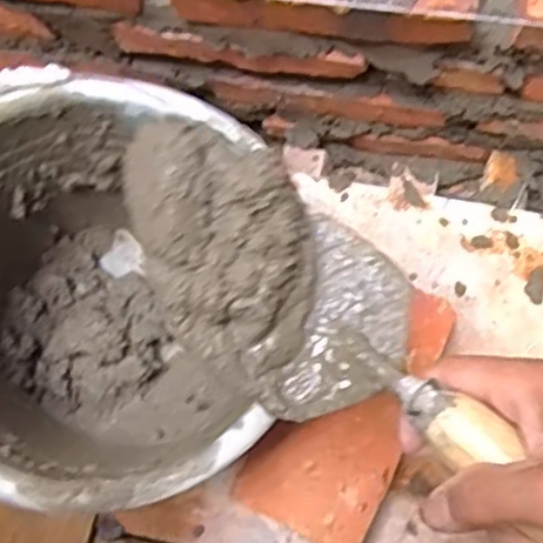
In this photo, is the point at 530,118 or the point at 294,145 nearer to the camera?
the point at 530,118

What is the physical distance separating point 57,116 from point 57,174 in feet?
0.179

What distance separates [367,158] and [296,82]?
133 mm

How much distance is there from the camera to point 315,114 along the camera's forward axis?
642mm

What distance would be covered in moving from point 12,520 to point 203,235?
375 mm

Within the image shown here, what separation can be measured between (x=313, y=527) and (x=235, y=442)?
13.5 cm

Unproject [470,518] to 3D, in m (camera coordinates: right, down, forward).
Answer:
(0.078, 0.096, 0.302)

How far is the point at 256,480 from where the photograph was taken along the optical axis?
21.85 inches

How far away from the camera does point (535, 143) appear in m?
0.609

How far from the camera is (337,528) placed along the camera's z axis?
1.763ft

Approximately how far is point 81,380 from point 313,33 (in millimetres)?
300

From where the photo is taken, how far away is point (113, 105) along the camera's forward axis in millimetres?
500

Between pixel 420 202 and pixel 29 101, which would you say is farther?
pixel 420 202

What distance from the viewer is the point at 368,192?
645 mm

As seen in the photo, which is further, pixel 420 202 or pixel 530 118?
pixel 420 202

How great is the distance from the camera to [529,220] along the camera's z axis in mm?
613

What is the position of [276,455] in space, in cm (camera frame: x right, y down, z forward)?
(0.5, 12.9, 55.8)

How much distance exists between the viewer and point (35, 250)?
0.601 m

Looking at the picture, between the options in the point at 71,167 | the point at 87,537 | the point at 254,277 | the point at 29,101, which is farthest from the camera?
the point at 87,537

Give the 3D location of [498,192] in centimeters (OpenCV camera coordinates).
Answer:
(18.9, -6.6, 63.0)

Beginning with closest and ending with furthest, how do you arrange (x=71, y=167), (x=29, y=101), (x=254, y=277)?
(x=254, y=277)
(x=29, y=101)
(x=71, y=167)

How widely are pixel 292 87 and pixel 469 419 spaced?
346mm

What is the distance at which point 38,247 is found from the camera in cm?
59.9
